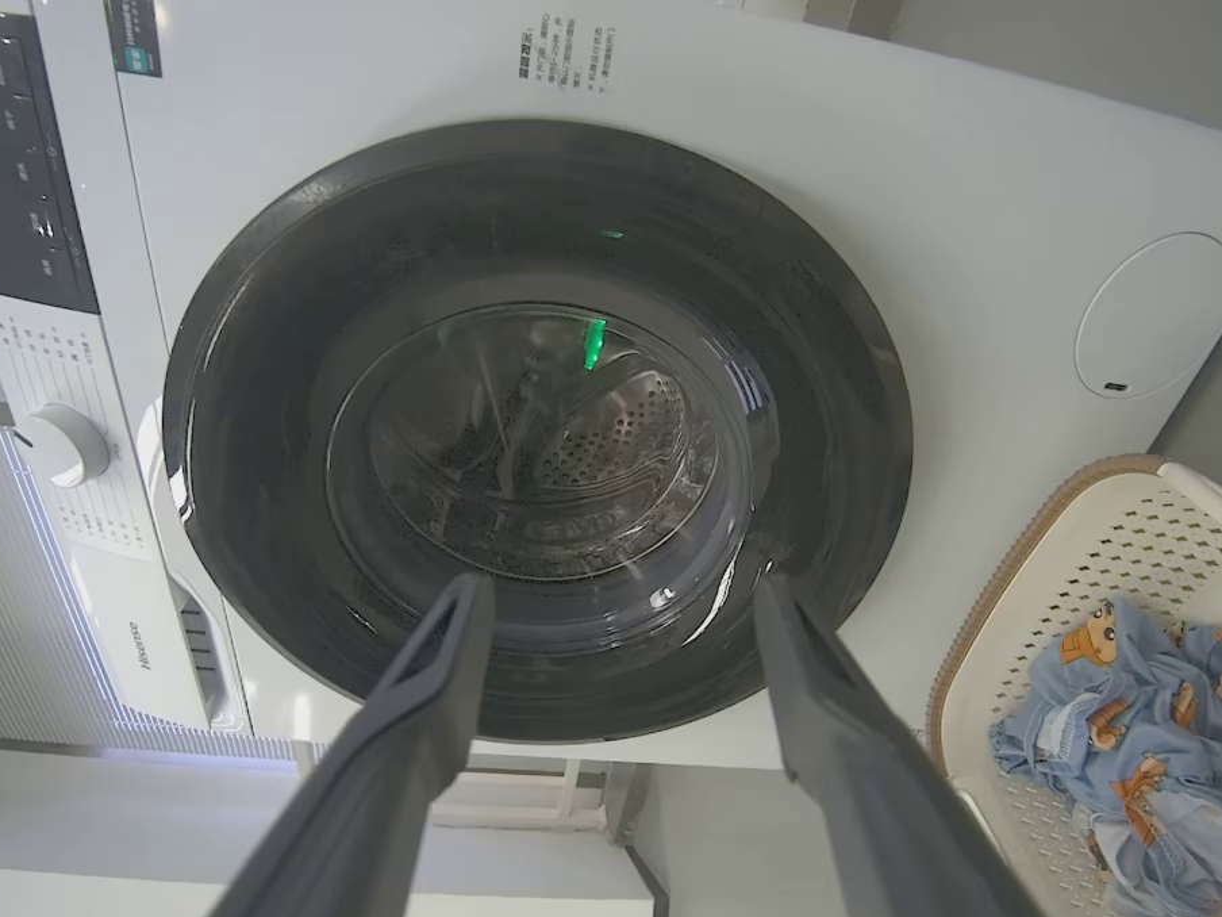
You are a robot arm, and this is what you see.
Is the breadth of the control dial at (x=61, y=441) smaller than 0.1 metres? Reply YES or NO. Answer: YES
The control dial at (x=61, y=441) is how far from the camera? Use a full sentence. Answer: In camera coordinates, the control dial at (x=61, y=441) has a depth of 0.401 metres.
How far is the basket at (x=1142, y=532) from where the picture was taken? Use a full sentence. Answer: As far as I can tell, the basket at (x=1142, y=532) is 0.401 metres from the camera.
